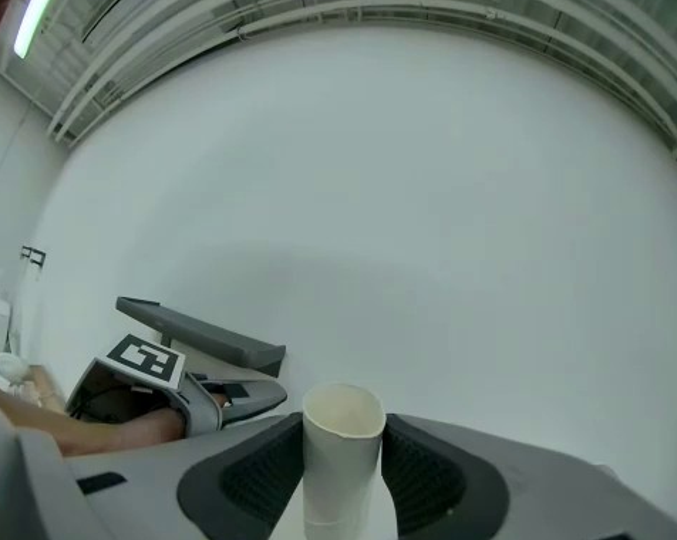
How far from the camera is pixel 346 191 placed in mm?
345

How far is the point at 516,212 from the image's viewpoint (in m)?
0.296

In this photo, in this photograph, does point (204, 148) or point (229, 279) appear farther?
point (204, 148)

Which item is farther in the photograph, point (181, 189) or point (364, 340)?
point (181, 189)

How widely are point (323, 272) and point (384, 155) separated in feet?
0.782

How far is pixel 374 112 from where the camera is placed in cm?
41.8

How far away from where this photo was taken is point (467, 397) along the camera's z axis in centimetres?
21.9

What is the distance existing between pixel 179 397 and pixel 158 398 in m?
0.025

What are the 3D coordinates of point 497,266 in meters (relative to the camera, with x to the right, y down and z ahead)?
(0.228, -0.012, 0.270)

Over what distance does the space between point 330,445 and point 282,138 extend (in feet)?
1.668

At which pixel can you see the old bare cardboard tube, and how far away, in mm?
(342, 446), 75 mm

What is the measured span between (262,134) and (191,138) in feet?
0.894

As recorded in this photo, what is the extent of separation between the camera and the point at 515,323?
0.239 m

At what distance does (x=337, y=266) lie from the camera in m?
0.304

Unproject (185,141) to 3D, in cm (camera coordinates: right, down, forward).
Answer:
(-43.7, -39.0, 51.9)

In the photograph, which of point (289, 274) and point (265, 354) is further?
point (289, 274)

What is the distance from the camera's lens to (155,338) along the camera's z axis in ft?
1.084

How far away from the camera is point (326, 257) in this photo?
312mm
